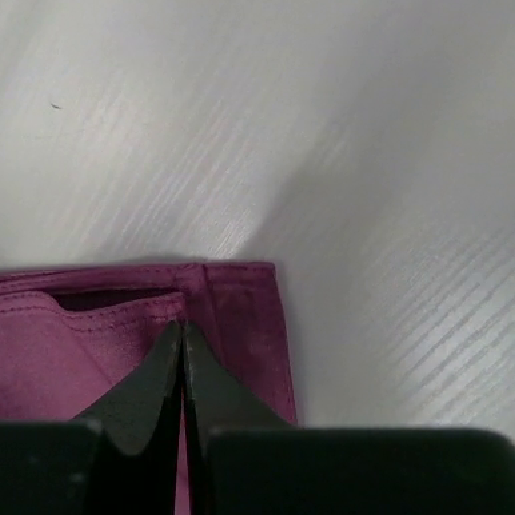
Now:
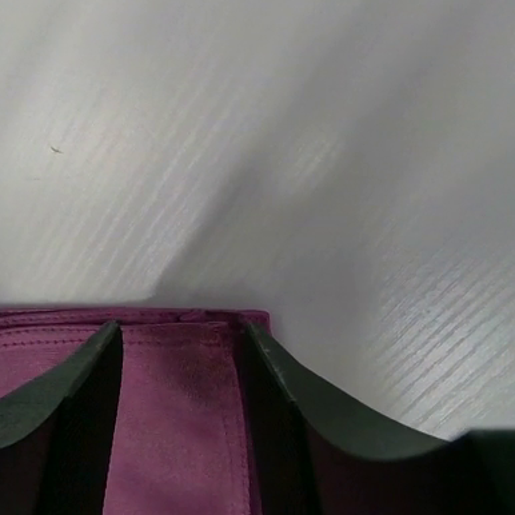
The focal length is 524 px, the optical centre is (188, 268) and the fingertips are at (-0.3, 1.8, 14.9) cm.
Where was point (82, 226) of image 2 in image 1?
[84, 183]
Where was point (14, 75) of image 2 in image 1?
[13, 32]
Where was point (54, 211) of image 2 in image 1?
[55, 171]
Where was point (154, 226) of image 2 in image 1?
[157, 179]
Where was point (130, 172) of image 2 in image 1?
[132, 126]
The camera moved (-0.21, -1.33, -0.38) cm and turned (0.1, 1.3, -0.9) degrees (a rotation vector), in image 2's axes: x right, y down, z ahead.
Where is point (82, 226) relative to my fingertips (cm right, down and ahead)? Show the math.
Same point in image 1: (84, 183)
Lens distortion: small
With the camera's turn undone = (84, 183) rotated by (-0.1, -1.3, 0.9) degrees = (73, 182)
Shift in y = 182 - 226 = -44 px
Pixels from centre = 182 - 268 = -86 px
Depth = (focal length · move down - pixels from centre · move ahead) / shift = (524 · (-1.33) - (-86) · (-0.38)) / (-44) = (-696.92 - 32.68) / (-44) = -729.6 / (-44) = 16.6 cm
Right of the camera = (x - centre x) · depth / focal length = (82 - 188) · 16.6 / 524 = -3.4 cm
Down from the camera = (y - centre y) · depth / focal length = (226 - 268) · 16.6 / 524 = -1.3 cm
From the fingertips = (right, down, depth) - fingertips = (-3.4, -1.3, 16.6) - (-0.3, 1.8, 14.9) = (-3.1, -3.1, 1.7) cm
Between the fingers? no
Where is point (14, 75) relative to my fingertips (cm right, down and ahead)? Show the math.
Same point in image 1: (13, 32)
Lens distortion: small
With the camera's turn undone = (13, 32) rotated by (-0.1, -1.3, 0.9) degrees = (4, 28)
Shift in y = 28 - 75 = -47 px
Pixels from centre = 28 - 268 = -240 px
Depth = (focal length · move down - pixels from centre · move ahead) / shift = (524 · (-1.33) - (-240) · (-0.38)) / (-47) = (-696.92 - 91.2) / (-47) = -788.12 / (-47) = 16.8 cm
Right of the camera ≈ -5.7 cm
Down from the camera ≈ -6.3 cm
From the fingertips = (right, down, depth) - fingertips = (-5.7, -6.3, 16.8) - (-0.3, 1.8, 14.9) = (-5.4, -8.1, 1.9) cm
Between the fingers? no
